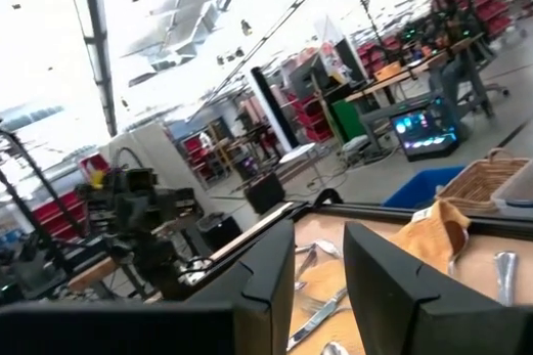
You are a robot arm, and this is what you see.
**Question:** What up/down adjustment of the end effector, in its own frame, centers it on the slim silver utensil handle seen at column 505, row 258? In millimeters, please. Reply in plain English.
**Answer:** In the gripper's own frame, the vertical correction needed to align with the slim silver utensil handle seen at column 505, row 258 is 154 millimeters down.

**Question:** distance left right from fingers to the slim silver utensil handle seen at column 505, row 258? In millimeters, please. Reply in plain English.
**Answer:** Compared with the fingertips, the slim silver utensil handle seen at column 505, row 258 sits off to the side by 229 millimeters to the right.

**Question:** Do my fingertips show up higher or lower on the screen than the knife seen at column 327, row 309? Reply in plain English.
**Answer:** In the photo, the fingertips appear higher than the knife seen at column 327, row 309.

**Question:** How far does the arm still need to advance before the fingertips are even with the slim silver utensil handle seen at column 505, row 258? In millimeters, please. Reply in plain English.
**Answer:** Only counting the approach direction, the slim silver utensil handle seen at column 505, row 258 is forward of the fingertip plane by 215 millimeters.

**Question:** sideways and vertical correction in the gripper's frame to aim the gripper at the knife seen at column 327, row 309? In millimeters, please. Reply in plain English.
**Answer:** To center the knife seen at column 327, row 309 on the tool axis, the gripper moves 40 millimeters to the right and 251 millimeters down.

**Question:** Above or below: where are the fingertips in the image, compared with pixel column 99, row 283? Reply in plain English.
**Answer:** In the image, the fingertips are above pixel column 99, row 283.

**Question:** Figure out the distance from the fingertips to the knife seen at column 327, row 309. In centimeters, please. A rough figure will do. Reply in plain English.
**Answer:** Straight-line range from the fingertips to the knife seen at column 327, row 309: 35 centimeters.

